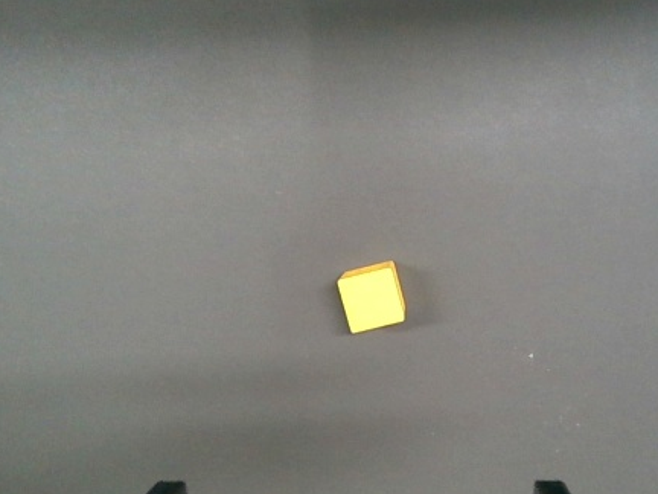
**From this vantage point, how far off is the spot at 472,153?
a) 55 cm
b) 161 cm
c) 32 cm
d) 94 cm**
a

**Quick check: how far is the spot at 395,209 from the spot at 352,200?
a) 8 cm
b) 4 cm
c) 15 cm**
b

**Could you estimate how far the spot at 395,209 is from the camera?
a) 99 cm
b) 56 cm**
b

